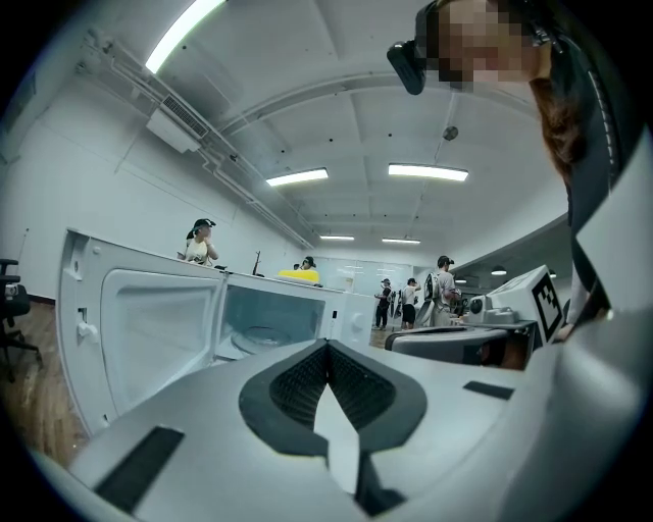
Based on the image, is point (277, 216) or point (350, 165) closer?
point (350, 165)

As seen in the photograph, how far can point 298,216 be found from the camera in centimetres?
480.4

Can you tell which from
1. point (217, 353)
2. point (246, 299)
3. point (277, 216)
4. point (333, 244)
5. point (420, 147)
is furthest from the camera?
point (333, 244)

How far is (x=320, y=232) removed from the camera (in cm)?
579.8

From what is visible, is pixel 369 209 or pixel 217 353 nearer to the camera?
pixel 217 353

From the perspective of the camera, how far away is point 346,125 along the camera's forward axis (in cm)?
213.5

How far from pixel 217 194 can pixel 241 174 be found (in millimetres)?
674

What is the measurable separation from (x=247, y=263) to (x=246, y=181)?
6.859 feet

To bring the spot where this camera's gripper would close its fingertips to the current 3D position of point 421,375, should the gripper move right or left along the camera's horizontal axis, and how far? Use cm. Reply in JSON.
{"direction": "right", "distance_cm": 3.3}

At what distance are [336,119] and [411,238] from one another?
14.765 feet

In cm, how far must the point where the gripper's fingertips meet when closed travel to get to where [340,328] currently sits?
33.0

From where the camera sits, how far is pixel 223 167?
2496 mm

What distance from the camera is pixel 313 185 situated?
3704 millimetres

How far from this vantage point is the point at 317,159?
2.938 m

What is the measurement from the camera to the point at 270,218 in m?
4.260

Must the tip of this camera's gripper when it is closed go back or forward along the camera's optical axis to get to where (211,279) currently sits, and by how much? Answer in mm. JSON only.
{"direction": "forward", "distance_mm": 171}

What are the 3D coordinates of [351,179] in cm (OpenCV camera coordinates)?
(58.2, -191.8, 338.9)

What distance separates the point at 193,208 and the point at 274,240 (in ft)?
8.753

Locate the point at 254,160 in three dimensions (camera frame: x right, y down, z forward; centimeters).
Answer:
(-165.3, -228.5, 296.0)

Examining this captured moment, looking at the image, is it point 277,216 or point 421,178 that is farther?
point 277,216

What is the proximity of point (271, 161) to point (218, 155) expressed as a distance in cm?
116.7

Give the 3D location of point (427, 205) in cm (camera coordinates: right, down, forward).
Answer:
(270.6, -149.0, 360.7)

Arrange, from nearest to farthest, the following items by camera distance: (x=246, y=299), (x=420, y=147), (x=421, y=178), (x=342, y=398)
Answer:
(x=342, y=398) → (x=246, y=299) → (x=420, y=147) → (x=421, y=178)

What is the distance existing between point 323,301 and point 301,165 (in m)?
3.557

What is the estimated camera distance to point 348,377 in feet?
0.254

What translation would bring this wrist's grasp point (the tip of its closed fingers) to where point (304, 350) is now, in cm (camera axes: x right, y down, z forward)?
(-2.2, 0.4, -2.1)

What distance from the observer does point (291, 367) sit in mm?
68
